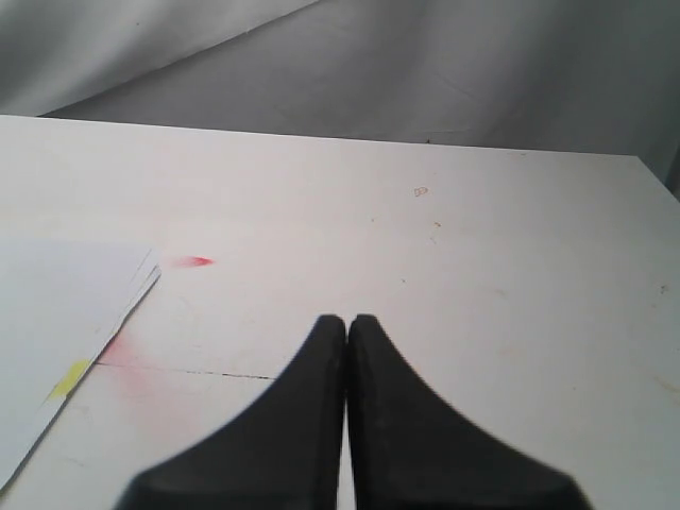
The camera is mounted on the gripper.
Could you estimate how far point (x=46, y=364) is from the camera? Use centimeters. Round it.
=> about 34 centimeters
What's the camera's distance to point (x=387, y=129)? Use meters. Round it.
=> about 0.92 meters
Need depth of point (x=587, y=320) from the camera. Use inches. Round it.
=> about 16 inches
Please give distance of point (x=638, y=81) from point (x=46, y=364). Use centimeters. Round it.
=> about 88 centimeters
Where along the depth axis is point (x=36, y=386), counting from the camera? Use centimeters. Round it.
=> about 32 centimeters
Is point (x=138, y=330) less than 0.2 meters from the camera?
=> no
